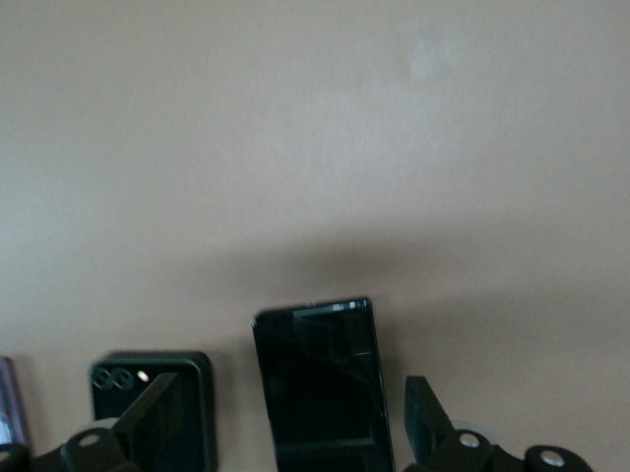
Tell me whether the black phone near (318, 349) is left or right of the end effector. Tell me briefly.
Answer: Hmm, right.
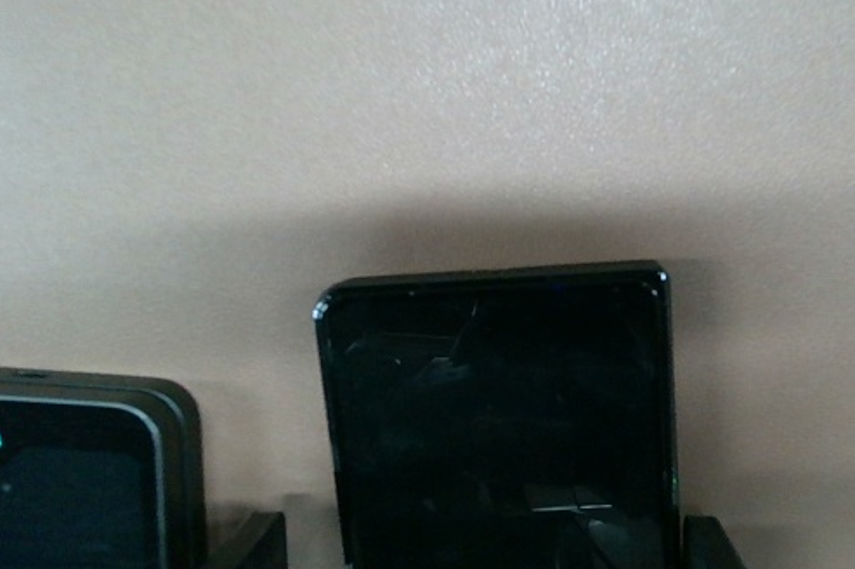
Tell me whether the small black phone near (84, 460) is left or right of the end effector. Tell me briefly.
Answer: Hmm, left.
